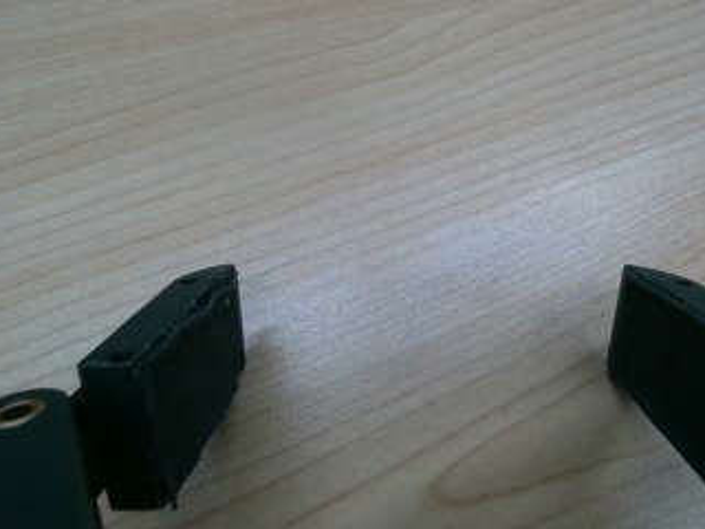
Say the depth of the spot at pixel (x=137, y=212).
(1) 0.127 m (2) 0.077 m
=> (1) 0.127 m
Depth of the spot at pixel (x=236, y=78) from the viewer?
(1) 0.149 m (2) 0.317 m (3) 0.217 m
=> (1) 0.149 m
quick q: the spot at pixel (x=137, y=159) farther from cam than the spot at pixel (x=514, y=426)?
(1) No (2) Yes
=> (2) Yes
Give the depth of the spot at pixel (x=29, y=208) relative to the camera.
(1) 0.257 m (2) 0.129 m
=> (2) 0.129 m
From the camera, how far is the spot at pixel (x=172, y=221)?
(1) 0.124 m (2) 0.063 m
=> (1) 0.124 m
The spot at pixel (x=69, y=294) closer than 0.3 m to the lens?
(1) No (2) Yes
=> (2) Yes
